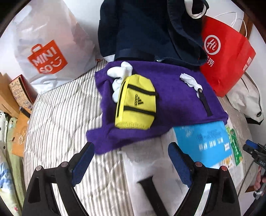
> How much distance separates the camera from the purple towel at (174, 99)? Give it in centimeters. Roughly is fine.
~25 centimeters
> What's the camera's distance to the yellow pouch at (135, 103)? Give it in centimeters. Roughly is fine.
~18 centimeters
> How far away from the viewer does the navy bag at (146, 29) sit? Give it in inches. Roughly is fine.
~10 inches
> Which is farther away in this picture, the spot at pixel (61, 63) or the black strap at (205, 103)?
The black strap at (205, 103)
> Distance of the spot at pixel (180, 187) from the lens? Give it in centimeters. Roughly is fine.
~15 centimeters
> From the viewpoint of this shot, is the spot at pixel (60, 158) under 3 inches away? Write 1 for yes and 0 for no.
0
